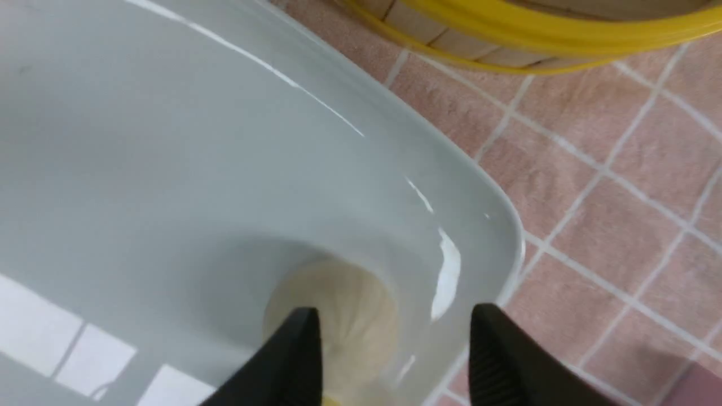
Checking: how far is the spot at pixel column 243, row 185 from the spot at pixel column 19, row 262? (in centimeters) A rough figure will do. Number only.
9
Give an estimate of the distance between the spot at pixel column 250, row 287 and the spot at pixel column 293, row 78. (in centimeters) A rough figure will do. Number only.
9
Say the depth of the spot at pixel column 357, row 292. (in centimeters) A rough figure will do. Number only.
20
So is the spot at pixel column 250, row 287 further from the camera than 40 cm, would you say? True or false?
False.
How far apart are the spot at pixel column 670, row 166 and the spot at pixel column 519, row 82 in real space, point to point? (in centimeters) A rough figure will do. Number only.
8
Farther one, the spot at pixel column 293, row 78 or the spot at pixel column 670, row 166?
spot at pixel column 670, row 166
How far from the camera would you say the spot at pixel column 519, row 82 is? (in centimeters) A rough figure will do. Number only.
21
